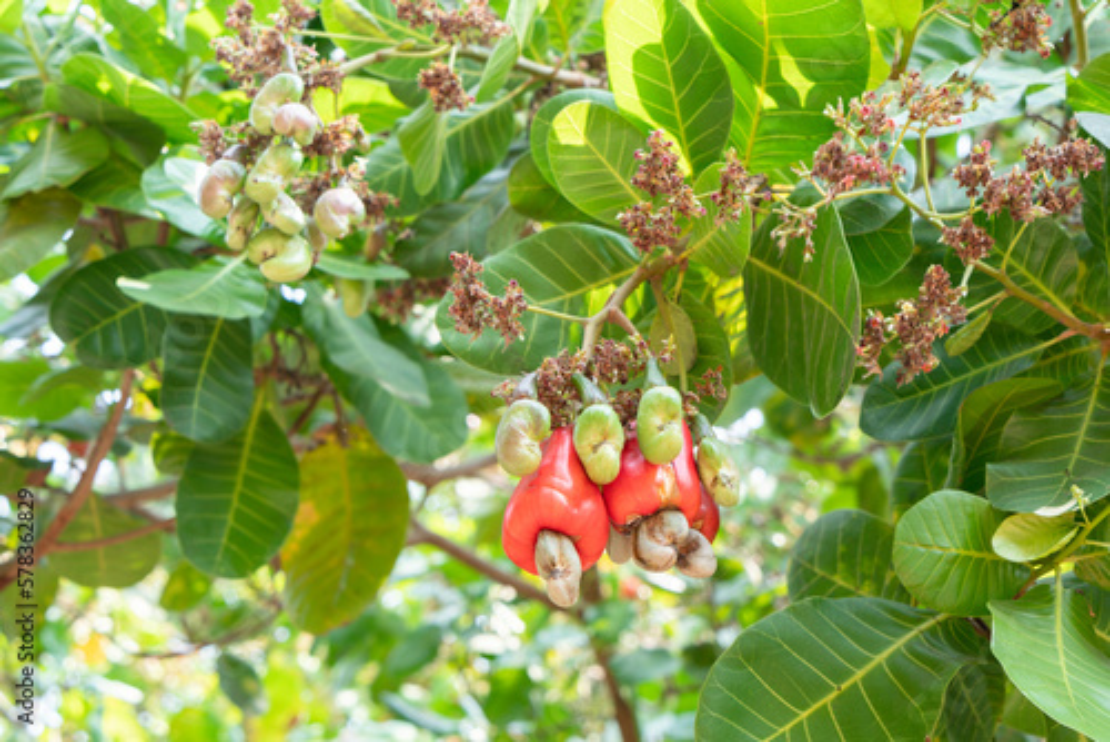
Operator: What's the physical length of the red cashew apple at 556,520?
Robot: approximately 8.8 cm
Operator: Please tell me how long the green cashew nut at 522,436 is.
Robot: approximately 3.8 cm
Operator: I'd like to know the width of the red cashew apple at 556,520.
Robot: approximately 5.2 cm
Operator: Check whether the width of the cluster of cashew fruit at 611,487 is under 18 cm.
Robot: yes
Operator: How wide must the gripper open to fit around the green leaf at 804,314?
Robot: approximately 6.5 cm
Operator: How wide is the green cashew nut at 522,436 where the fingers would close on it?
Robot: approximately 2.3 cm
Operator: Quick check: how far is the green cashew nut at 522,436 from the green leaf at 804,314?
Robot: approximately 22.5 cm
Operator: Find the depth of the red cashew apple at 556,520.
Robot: approximately 77.1 cm
